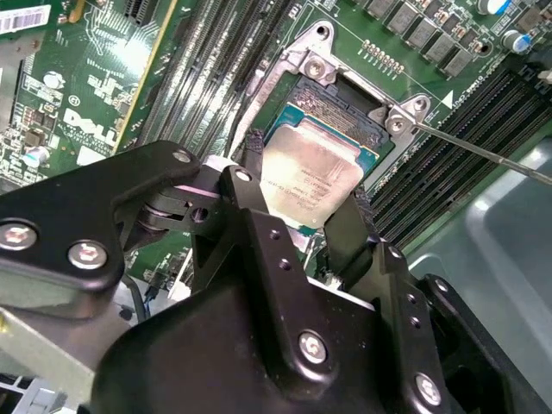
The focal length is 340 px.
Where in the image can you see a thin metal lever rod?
[483,153]

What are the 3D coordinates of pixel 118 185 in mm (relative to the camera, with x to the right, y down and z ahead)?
(-37, -5, 81)

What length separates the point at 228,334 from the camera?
0.063 metres

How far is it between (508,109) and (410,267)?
0.324ft

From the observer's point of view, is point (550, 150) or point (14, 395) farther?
point (14, 395)

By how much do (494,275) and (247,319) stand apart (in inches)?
5.54

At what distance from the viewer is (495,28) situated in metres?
0.138

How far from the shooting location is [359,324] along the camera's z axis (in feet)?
0.274

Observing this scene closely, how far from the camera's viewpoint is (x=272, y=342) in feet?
0.201

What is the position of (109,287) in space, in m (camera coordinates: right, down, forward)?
(-0.029, 0.015, 0.060)

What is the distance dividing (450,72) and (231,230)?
0.387 feet

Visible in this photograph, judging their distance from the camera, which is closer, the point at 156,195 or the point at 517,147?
the point at 156,195

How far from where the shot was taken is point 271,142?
136 millimetres

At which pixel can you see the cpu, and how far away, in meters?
[312, 168], 0.142 meters

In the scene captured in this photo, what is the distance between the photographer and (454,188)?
7.07 inches

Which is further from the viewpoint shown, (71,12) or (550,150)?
(550,150)

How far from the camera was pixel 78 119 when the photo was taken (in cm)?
16.8

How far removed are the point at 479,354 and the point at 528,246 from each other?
8.9 cm

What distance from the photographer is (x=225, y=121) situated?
0.164 meters
